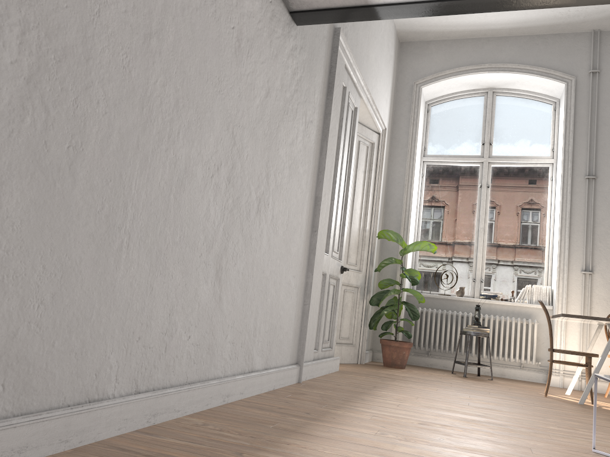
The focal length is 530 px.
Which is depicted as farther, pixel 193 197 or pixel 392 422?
pixel 392 422

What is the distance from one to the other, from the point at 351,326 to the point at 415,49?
3.99 metres

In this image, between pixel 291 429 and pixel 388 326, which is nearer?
pixel 291 429

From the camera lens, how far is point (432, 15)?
329 cm

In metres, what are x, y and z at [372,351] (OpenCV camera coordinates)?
(0.87, 1.53, 6.80)

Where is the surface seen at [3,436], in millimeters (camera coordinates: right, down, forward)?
(-868, 586, 1520)

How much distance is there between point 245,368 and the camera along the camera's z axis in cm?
315

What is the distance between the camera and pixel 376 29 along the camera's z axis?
236 inches

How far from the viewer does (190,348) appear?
2.54 metres

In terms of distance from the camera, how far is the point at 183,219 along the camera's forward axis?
2412 mm

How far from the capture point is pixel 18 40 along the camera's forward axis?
152 centimetres

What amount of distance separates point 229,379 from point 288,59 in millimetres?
2077

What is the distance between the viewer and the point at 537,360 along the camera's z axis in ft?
21.3

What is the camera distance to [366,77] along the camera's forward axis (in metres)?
5.65

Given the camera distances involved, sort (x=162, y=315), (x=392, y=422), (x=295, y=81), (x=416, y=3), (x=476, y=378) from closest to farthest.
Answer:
1. (x=162, y=315)
2. (x=392, y=422)
3. (x=416, y=3)
4. (x=295, y=81)
5. (x=476, y=378)

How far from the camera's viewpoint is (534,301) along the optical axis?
6.59 meters

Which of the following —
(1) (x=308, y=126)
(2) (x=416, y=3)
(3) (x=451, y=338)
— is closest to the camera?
(2) (x=416, y=3)

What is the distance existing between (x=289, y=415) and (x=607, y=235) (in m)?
5.13

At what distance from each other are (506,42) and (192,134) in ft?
19.5

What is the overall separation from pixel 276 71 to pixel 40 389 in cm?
234

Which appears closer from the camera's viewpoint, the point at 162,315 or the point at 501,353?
the point at 162,315

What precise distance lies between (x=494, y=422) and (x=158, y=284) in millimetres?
2251

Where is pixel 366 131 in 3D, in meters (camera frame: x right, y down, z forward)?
(0.74, -1.22, 6.36)
